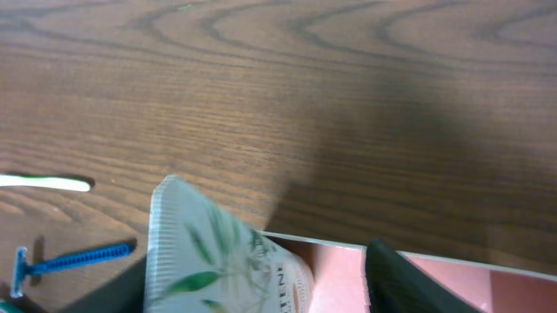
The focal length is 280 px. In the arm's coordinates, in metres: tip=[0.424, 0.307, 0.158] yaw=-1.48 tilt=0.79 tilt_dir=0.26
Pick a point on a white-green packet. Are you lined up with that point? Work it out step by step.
White-green packet: at (221, 270)
Spot straight below the gripper: (307, 258)
Gap right in the picture ≈ -0.012 m
Gap up in the picture ≈ -0.003 m
Picture right, in the arm's axes = (cos(yaw), sin(yaw)) = (cos(-1.48), sin(-1.48)) = (0.091, -0.996)
Picture up, in the arm's axes = (-sin(yaw), cos(yaw)) = (0.996, 0.091)
Move = gap right * picture right + gap up * picture up = -0.012 * (0.091, -0.996) + (-0.003) * (0.996, 0.091) = (-0.004, 0.012) m
Target = tip + move = (0.424, 0.307) + (-0.004, 0.012) = (0.420, 0.319) m
Length of the move = sqrt((-0.004)^2 + 0.012^2) = 0.013 m
Lined up (within 0.02 m)? 0.013 < 0.02, so yes
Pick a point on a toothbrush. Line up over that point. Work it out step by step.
Toothbrush: at (45, 182)
Spot straight below the gripper: (307, 258)
Gap right in the picture ≈ -0.279 m
Gap up in the picture ≈ 0.074 m
Picture right, in the arm's axes = (cos(yaw), sin(yaw)) = (cos(-1.48), sin(-1.48)) = (0.091, -0.996)
Picture up, in the arm's axes = (-sin(yaw), cos(yaw)) = (0.996, 0.091)
Move = gap right * picture right + gap up * picture up = -0.279 * (0.091, -0.996) + 0.074 * (0.996, 0.091) = (0.048, 0.285) m
Target = tip + move = (0.424, 0.307) + (0.048, 0.285) = (0.472, 0.592) m
Length of the move = sqrt(0.048^2 + 0.285^2) = 0.289 m
Lined up before the move (within 0.02 m)? 0.289 >= 0.02, so no
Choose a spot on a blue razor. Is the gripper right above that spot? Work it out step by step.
Blue razor: at (63, 263)
Spot straight below the gripper: (307, 258)
Gap right in the picture ≈ -0.235 m
Gap up in the picture ≈ -0.009 m
Picture right, in the arm's axes = (cos(yaw), sin(yaw)) = (cos(-1.48), sin(-1.48)) = (0.091, -0.996)
Picture up, in the arm's axes = (-sin(yaw), cos(yaw)) = (0.996, 0.091)
Move = gap right * picture right + gap up * picture up = -0.235 * (0.091, -0.996) + (-0.009) * (0.996, 0.091) = (-0.030, 0.233) m
Target = tip + move = (0.424, 0.307) + (-0.030, 0.233) = (0.394, 0.540) m
Length of the move = sqrt((-0.030)^2 + 0.233^2) = 0.235 m
Lined up (within 0.02 m)? 0.235 >= 0.02, so no
